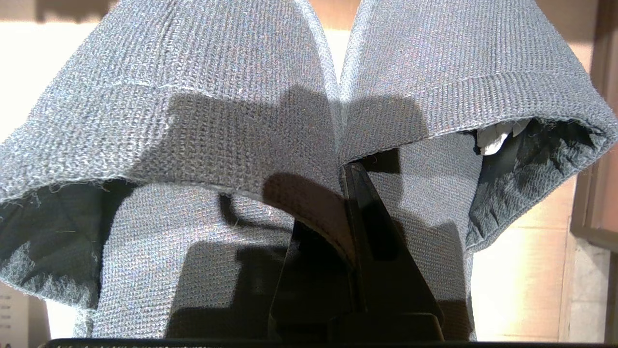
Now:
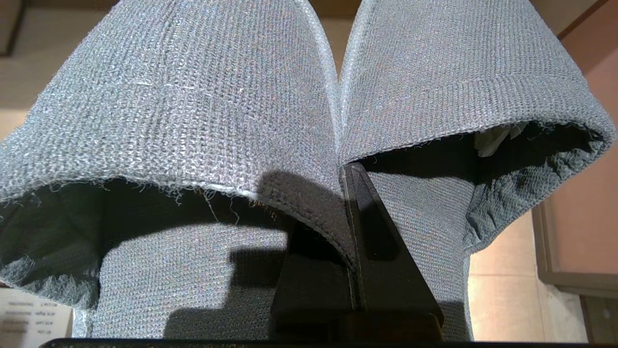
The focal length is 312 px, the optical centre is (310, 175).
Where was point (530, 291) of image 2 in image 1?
[558, 244]
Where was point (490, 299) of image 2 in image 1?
[510, 253]
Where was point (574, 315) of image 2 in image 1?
[600, 269]
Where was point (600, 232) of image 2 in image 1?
out of view
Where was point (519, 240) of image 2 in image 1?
[557, 189]
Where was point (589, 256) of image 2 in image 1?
out of view
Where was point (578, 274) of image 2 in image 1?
out of view
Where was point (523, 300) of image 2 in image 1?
[547, 254]
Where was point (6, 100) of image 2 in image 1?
out of view
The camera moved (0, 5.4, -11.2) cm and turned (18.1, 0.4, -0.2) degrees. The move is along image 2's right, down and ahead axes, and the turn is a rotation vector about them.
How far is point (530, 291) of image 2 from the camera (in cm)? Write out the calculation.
Match in image 1: (558, 244)
Lens distortion: small
Corrected for the turn = (558, 244) rotated by (-18.1, -0.4, 0.2) degrees = (587, 360)
Parallax in y = 360 - 291 = 69 px
Pixels from centre = 360 - 175 = 185 px
Depth = (focal length * move down - pixels from centre * move ahead) / parallax = (312 * 5.4 - 185 * (-11.2)) / 69 = (1684.8 - (-2072)) / 69 = 3756.8 / 69 = 54.4 cm
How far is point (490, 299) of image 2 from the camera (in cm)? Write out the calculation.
Match in image 1: (510, 253)
Lens distortion: small
Corrected for the turn = (510, 253) rotated by (-18.1, -0.4, 0.2) degrees = (535, 371)
Parallax in y = 371 - 299 = 72 px
Pixels from centre = 371 - 175 = 196 px
Depth = (focal length * move down - pixels from centre * move ahead) / parallax = (312 * 5.4 - 196 * (-11.2)) / 72 = (1684.8 - (-2195.2)) / 72 = 3880 / 72 = 53.9 cm
